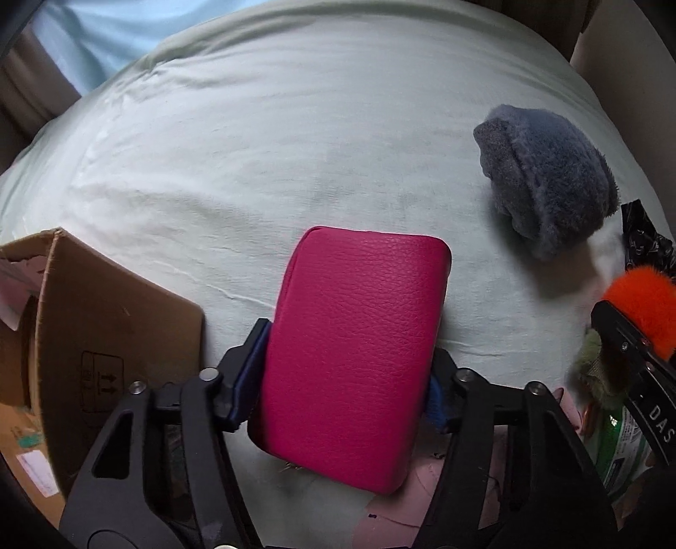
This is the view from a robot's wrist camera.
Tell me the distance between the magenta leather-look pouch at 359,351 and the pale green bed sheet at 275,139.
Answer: 15.9 centimeters
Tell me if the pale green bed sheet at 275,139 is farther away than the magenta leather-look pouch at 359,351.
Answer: Yes
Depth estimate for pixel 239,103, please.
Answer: 20.0 centimeters
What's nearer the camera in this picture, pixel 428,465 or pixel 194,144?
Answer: Pixel 428,465
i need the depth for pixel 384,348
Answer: 7.7 centimeters
